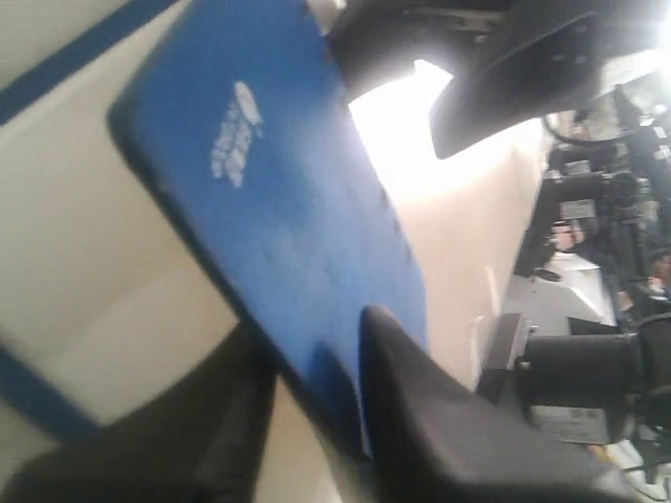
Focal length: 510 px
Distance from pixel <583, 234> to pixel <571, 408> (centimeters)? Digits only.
83.6
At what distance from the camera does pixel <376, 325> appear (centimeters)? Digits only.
10.7
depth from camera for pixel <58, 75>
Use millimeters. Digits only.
129
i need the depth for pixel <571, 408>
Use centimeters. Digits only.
44.6
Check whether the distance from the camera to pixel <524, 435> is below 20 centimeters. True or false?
True
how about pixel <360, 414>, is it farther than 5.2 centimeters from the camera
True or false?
True
